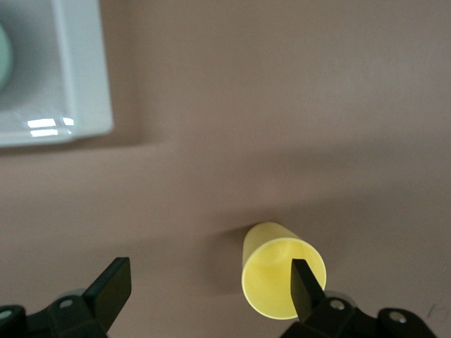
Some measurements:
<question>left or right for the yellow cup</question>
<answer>Confirmed: right.</answer>
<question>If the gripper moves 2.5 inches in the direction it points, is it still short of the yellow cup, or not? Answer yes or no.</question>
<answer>yes</answer>
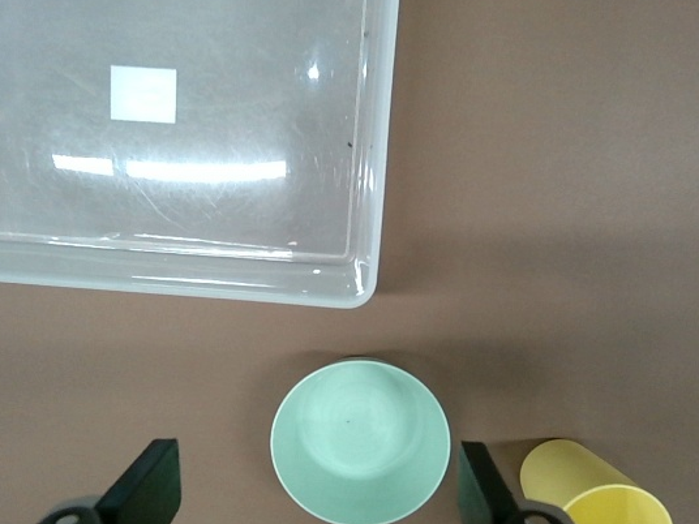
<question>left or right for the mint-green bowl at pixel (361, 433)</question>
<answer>Confirmed: right.</answer>
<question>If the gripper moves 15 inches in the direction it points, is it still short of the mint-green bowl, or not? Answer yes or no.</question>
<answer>no</answer>
